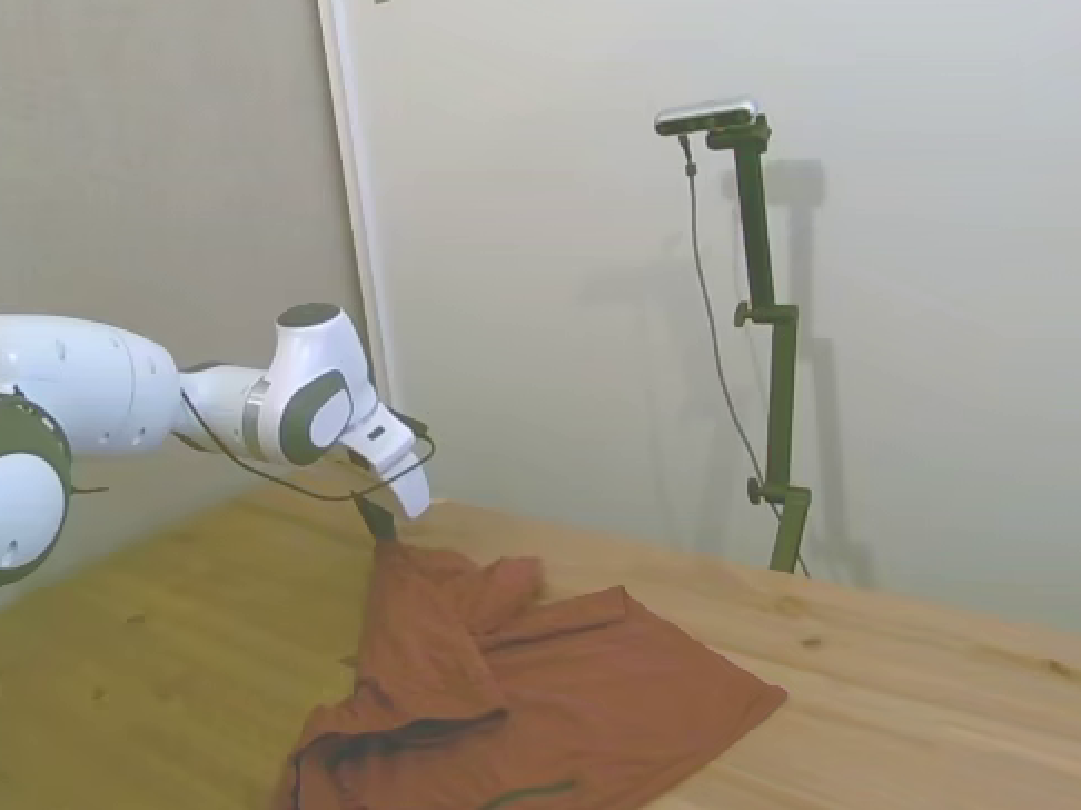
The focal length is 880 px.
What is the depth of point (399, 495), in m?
0.969
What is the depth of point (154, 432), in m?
0.686
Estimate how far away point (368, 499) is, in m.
1.069
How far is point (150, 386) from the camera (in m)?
0.669
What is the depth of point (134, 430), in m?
0.666
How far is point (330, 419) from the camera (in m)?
0.890
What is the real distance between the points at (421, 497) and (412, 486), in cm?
2.1
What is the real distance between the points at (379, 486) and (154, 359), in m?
0.383
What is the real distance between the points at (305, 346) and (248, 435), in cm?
10.7
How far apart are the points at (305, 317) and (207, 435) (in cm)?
15.8
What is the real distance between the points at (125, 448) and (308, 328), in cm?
27.0
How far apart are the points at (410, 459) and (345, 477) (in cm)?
12.0
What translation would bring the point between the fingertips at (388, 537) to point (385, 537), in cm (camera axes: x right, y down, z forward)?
-0.2, -0.3, -1.6
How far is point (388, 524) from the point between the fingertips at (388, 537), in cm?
3.3
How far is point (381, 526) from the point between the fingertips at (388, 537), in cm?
4.1
